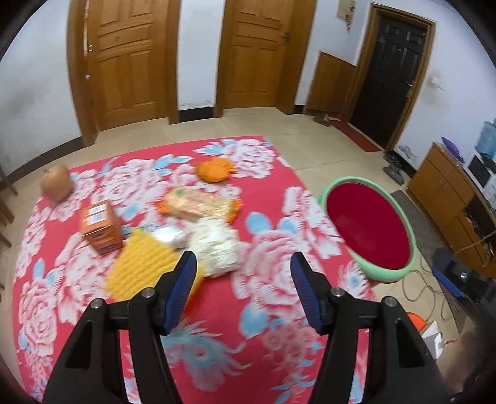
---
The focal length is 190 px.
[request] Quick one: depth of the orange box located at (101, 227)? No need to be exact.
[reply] about 7 inches
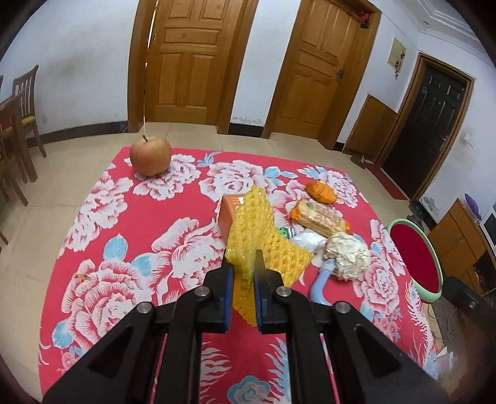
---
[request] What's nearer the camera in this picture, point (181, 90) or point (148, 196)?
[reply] point (148, 196)
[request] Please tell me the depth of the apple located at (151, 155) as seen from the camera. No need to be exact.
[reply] about 10 inches
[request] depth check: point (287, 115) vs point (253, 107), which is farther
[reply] point (287, 115)
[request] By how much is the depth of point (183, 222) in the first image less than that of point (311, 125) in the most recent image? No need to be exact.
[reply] 75 inches
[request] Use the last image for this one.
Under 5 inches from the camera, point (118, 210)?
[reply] no
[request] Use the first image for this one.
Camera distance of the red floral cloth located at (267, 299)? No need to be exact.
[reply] about 7 inches
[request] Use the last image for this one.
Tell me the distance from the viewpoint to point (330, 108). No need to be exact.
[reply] about 78 inches
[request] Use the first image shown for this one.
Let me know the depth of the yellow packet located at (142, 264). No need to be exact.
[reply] about 6 inches
